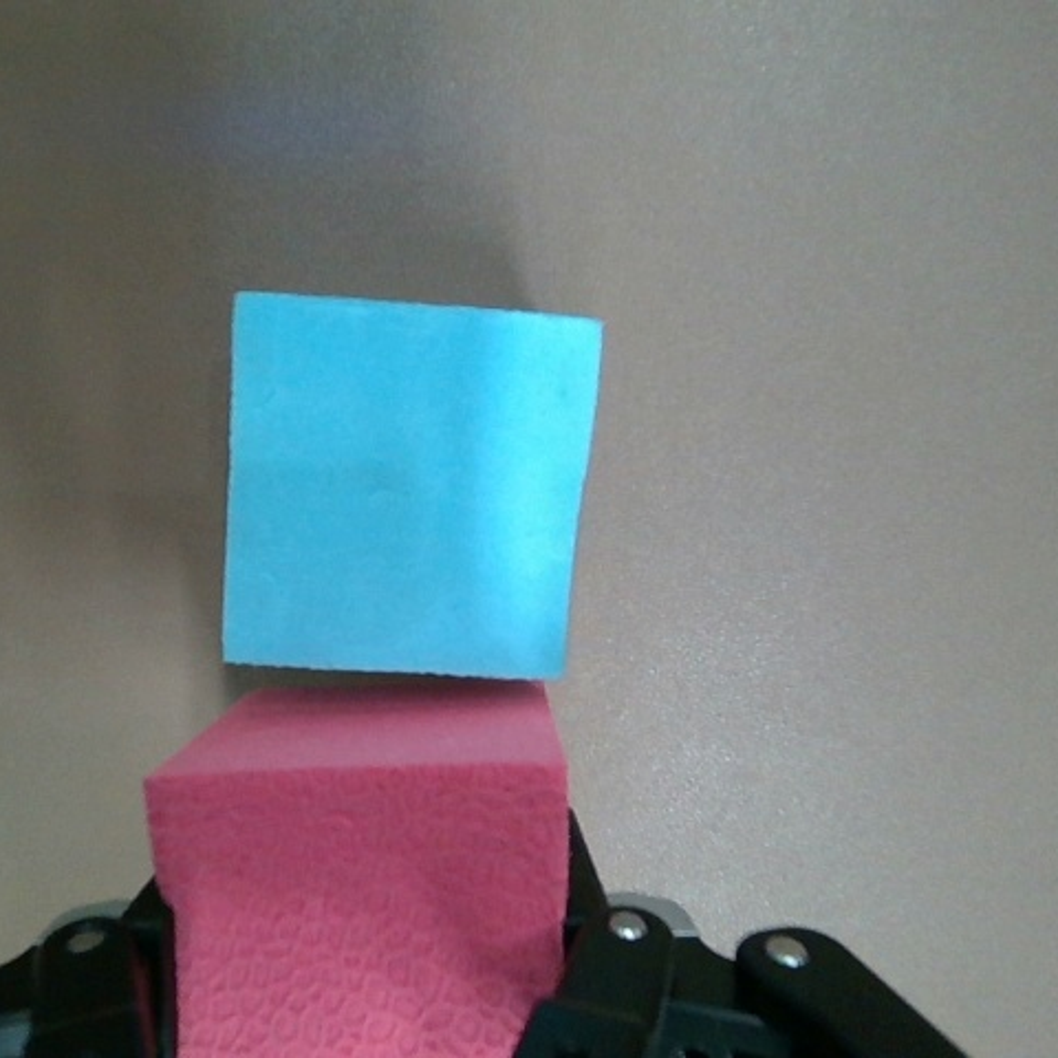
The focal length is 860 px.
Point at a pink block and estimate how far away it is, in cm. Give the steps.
Position in the image: (362, 843)
Endpoints: (157, 869), (565, 869)
Span in pixels = 565 - 157 = 408 px
True span ≈ 5.6 cm
Depth = focal length × true span / span in pixels = 860 × 5.6 / 408 = 11.8 cm
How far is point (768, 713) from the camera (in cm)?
20.4
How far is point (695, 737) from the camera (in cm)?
20.6
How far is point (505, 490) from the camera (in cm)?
13.9
